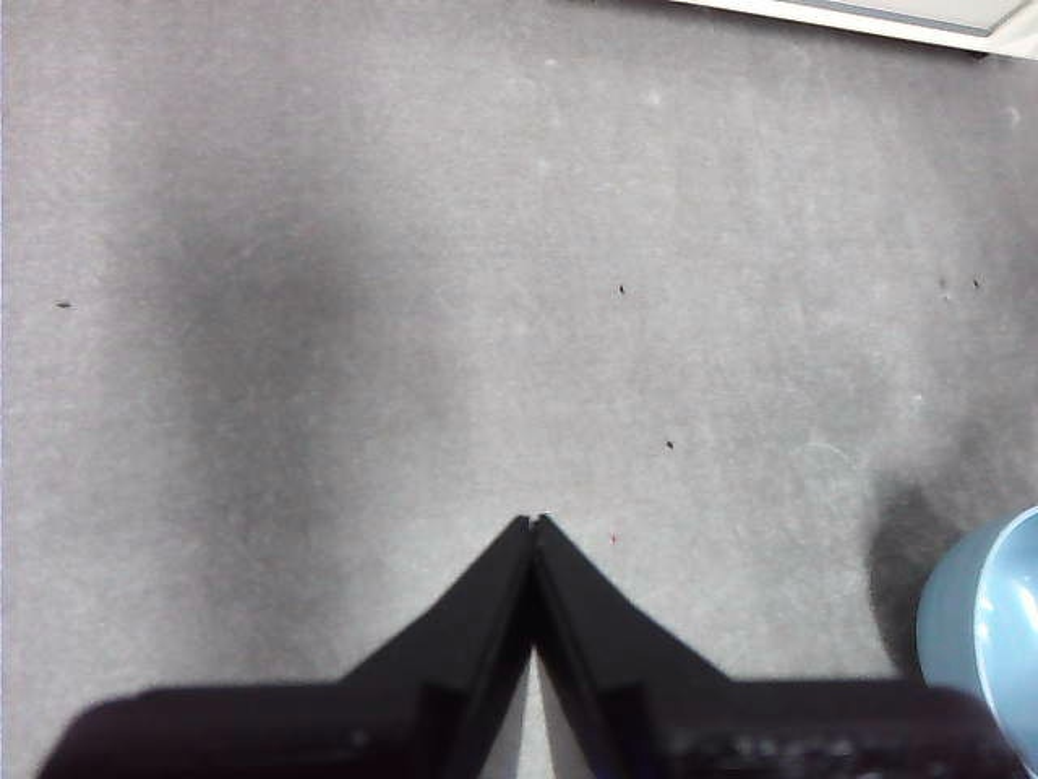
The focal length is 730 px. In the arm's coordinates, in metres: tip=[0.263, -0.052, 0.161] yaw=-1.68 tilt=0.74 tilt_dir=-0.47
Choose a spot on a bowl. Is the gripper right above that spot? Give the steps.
Bowl: pixel (978, 607)
Spot straight below the gripper: (408, 591)
Offset right in the picture ≈ 0.208 m
Offset up in the picture ≈ -0.006 m
Picture right, in the arm's axes = (cos(yaw), sin(yaw)) = (cos(-1.68), sin(-1.68)) = (-0.109, -0.994)
Picture up, in the arm's axes = (-sin(yaw), cos(yaw)) = (0.994, -0.109)
Move = offset right × picture right + offset up × picture up = 0.208 × (-0.109, -0.994) + (-0.006) × (0.994, -0.109) = (-0.029, -0.206) m
Target = tip + move = (0.263, -0.052) + (-0.029, -0.206) = (0.234, -0.258) m
Distance to move = √((-0.029)² + (-0.206)²) = 0.208 m
Lined up (within 0.02 m)? 0.208 ≥ 0.02, so no
